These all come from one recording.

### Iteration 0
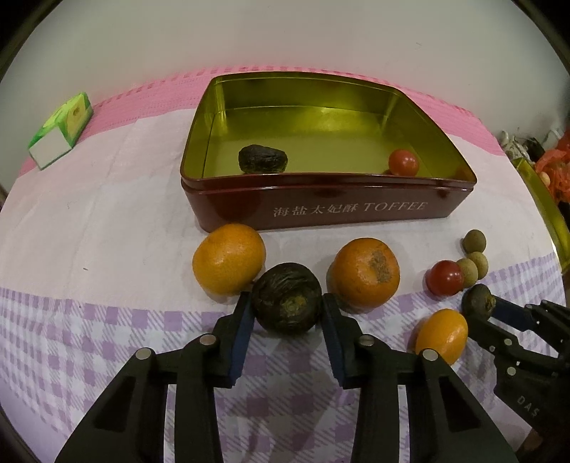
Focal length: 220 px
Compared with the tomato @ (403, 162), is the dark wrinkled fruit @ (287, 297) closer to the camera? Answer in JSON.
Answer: {"estimate": true}

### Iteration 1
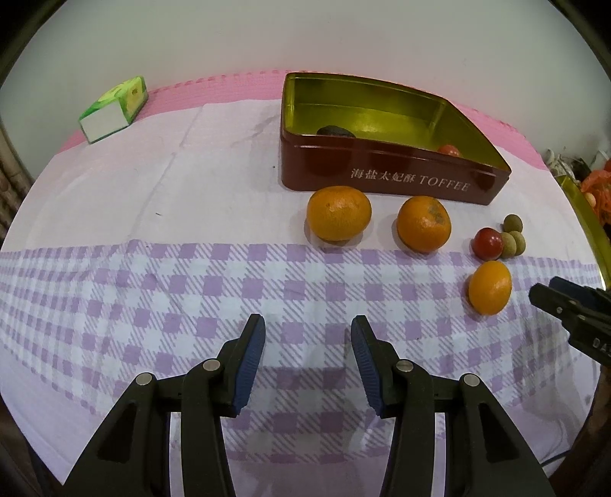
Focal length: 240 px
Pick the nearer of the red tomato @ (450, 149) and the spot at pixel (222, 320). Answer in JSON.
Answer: {"estimate": "spot at pixel (222, 320)"}
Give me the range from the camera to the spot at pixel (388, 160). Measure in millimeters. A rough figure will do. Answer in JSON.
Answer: {"estimate_mm": 158}
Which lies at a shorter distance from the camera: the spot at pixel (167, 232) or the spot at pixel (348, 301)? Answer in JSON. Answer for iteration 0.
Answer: {"estimate": "spot at pixel (348, 301)"}
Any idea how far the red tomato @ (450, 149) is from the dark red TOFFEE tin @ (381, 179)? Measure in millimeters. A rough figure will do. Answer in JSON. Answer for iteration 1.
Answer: {"estimate_mm": 111}
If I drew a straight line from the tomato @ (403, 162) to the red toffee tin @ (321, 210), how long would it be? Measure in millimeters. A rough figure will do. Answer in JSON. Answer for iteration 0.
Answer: {"estimate_mm": 100}
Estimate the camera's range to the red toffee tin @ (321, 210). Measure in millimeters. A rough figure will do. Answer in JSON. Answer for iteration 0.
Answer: {"estimate_mm": 137}
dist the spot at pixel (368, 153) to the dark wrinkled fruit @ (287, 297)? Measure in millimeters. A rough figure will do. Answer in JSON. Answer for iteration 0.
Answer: {"estimate_mm": 173}
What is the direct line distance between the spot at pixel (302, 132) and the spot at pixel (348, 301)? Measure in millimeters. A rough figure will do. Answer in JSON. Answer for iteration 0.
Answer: {"estimate_mm": 174}
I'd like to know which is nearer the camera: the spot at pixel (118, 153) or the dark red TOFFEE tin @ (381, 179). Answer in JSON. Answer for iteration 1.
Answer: {"estimate": "dark red TOFFEE tin @ (381, 179)"}
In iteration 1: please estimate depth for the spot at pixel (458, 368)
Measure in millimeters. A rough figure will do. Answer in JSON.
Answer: {"estimate_mm": 119}
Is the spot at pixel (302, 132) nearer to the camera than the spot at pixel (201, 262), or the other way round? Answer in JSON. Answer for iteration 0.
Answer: {"estimate": "spot at pixel (201, 262)"}
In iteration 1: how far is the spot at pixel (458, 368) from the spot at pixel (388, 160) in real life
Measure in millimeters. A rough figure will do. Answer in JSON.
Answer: {"estimate_mm": 157}
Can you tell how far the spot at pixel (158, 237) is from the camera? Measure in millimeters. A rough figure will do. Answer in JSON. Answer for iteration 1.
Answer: {"estimate_mm": 154}
